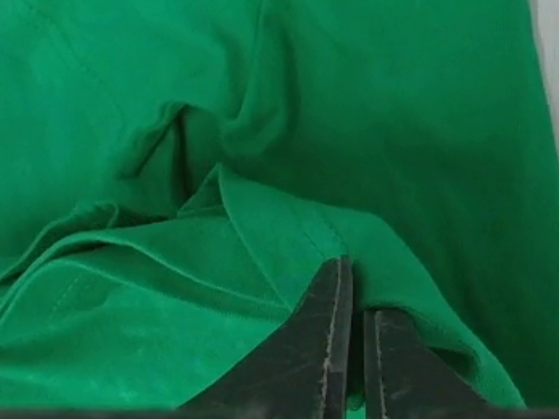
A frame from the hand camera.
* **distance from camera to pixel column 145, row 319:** 216 millimeters
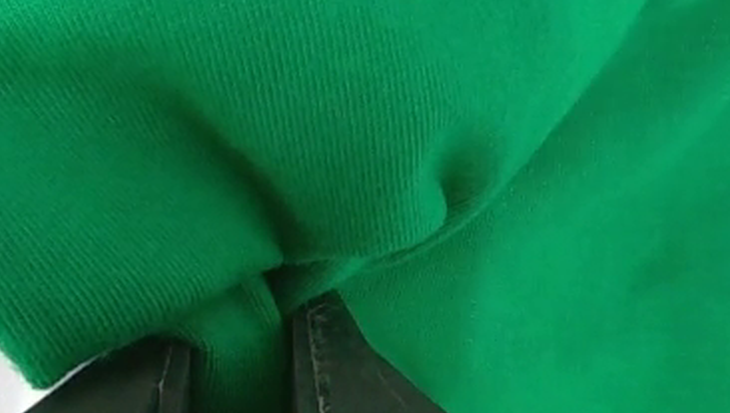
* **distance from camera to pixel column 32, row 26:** 93 millimeters
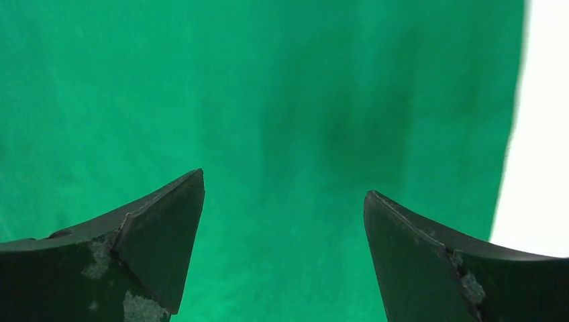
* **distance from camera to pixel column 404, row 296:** 97 millimeters
